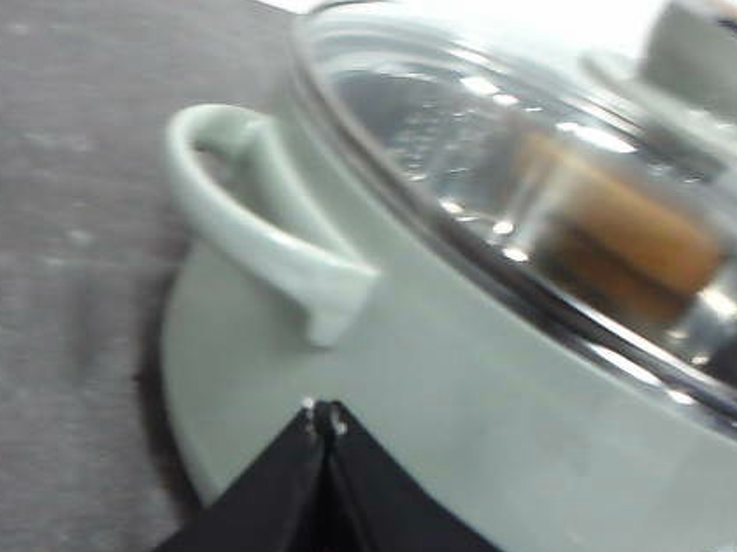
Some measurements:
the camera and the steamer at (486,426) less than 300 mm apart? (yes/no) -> yes
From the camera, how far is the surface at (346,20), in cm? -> I'd estimate 28.7 cm.
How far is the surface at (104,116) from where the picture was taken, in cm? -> Somewhere near 44.5 cm.
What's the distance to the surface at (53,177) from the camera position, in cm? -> Roughly 37.2 cm from the viewpoint.
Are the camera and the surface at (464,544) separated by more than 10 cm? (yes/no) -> no
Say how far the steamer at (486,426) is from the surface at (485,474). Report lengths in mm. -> Straight line: 11 mm.
